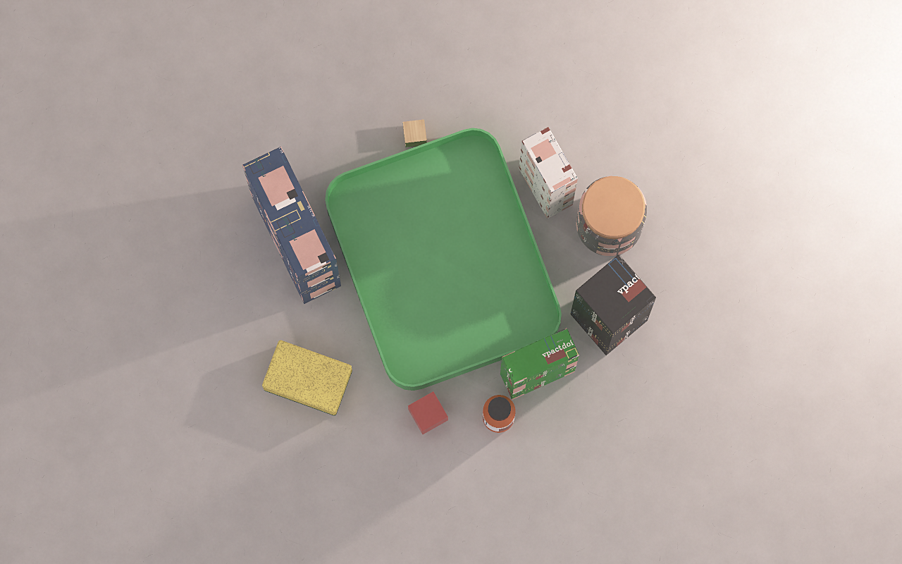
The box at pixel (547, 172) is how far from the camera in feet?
15
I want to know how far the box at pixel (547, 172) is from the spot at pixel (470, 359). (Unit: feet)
1
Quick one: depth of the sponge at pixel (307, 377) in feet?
15
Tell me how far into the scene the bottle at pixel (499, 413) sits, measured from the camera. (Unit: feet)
15
